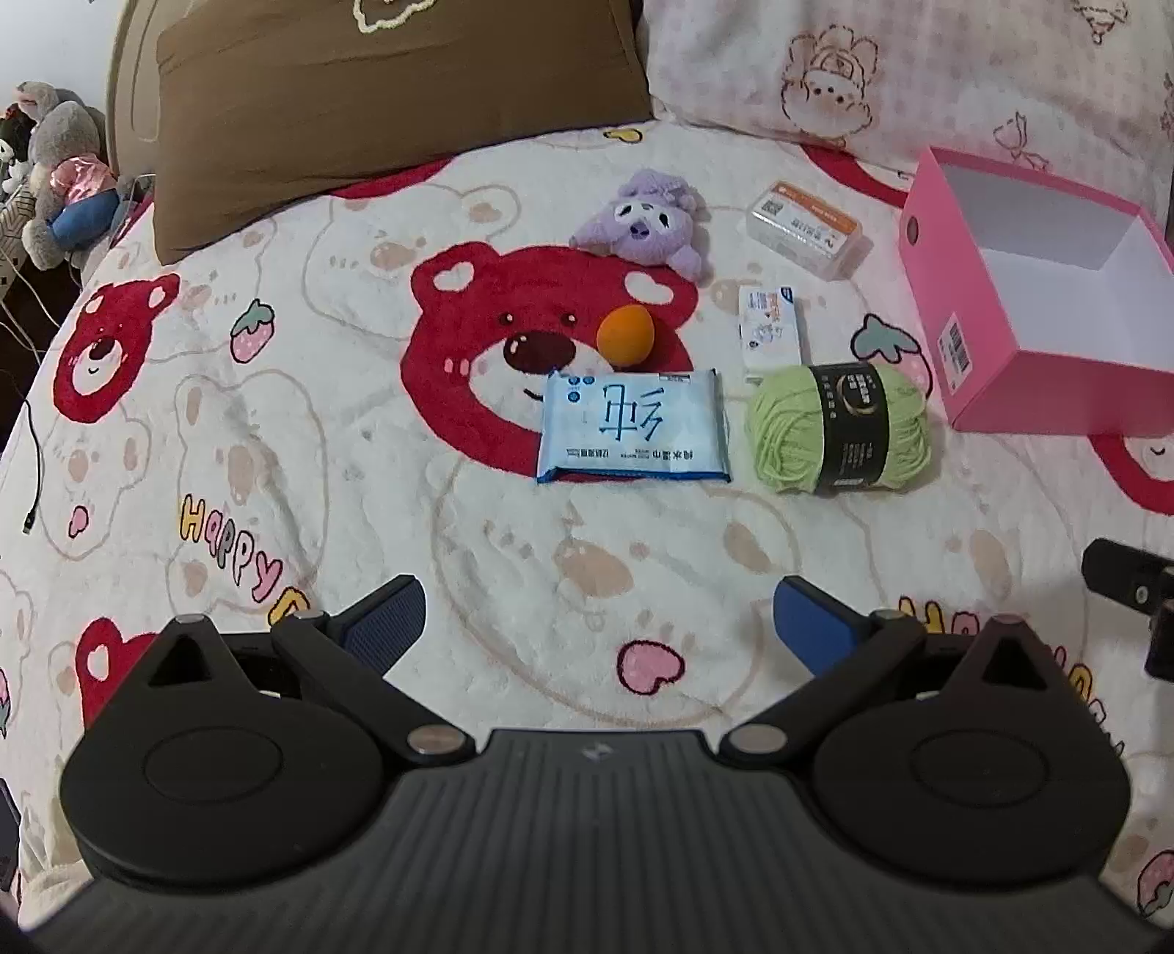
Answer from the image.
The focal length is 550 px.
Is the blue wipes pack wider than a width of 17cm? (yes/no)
No.
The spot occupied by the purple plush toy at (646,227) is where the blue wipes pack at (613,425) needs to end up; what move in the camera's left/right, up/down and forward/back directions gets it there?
Right 2.9cm; up 16.1cm; forward 5.3cm.
